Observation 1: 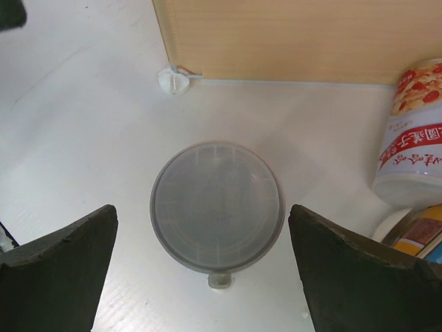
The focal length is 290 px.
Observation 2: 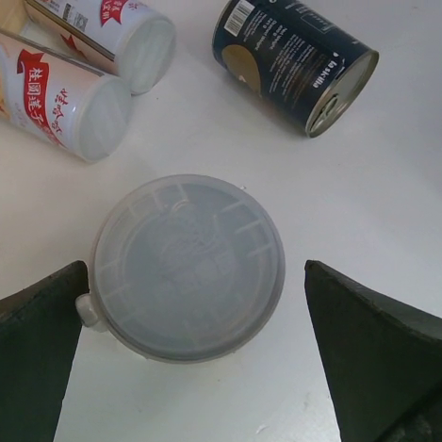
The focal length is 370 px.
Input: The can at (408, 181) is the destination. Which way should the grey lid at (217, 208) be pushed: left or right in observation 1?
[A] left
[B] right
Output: [B]
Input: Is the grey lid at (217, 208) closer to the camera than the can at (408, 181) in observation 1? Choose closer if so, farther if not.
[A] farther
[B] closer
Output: [B]
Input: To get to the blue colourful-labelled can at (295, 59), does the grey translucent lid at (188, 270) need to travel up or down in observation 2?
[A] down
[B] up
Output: [B]
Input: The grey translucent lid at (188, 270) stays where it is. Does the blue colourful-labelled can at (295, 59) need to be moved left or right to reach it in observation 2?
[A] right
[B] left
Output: [B]
